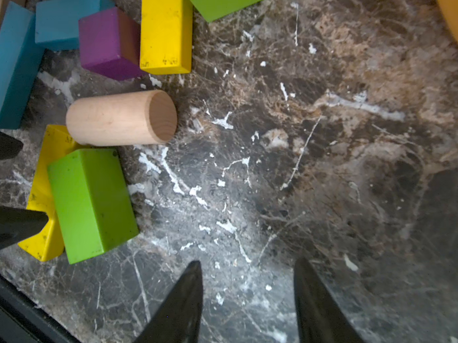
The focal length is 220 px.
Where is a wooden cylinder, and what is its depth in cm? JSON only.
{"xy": [126, 118], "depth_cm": 12.7}
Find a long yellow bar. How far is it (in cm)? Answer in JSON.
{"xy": [168, 9], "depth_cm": 13.8}
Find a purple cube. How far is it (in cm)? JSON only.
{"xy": [108, 30], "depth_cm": 13.1}
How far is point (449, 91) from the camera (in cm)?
11.4
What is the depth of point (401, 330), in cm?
11.7
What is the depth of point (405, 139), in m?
0.118
